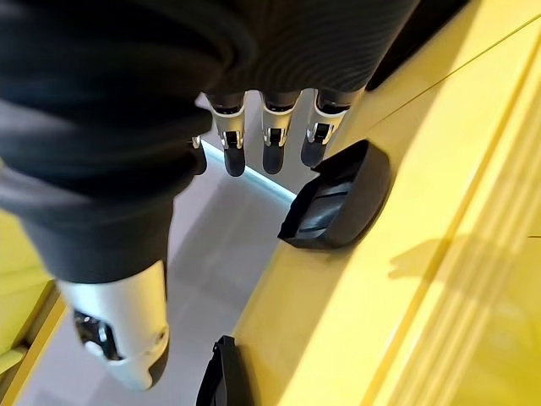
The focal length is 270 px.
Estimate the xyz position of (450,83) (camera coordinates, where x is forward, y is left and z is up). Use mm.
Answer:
(254, -183, 126)

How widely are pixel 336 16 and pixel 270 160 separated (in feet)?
0.405

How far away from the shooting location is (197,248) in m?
0.811

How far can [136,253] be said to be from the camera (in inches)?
2.48

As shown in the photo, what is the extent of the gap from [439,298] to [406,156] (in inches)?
6.42

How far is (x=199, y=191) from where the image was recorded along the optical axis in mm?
821

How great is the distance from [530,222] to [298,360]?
206 mm

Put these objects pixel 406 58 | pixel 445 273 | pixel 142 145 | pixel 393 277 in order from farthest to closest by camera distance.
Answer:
1. pixel 406 58
2. pixel 393 277
3. pixel 445 273
4. pixel 142 145

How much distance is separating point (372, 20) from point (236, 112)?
9.4 cm

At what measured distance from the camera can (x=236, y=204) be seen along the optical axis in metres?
0.843

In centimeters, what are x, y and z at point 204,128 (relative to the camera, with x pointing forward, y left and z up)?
(6.3, 1.2, 2.1)

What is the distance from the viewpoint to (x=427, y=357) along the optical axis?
151mm

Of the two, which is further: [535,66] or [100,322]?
[535,66]

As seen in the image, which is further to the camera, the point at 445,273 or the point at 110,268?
the point at 445,273

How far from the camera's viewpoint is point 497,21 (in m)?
0.225

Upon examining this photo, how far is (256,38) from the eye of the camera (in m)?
0.061

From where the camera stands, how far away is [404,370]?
0.148m

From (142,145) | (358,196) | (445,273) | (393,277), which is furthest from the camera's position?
(358,196)

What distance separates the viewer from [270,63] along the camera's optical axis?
7.5 cm

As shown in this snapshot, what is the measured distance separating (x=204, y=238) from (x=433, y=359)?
28.16 inches

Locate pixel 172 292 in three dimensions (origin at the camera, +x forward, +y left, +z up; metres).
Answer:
(0.791, 0.251, -0.226)

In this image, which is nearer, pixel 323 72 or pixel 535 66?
pixel 323 72

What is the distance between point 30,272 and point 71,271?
0.461 meters
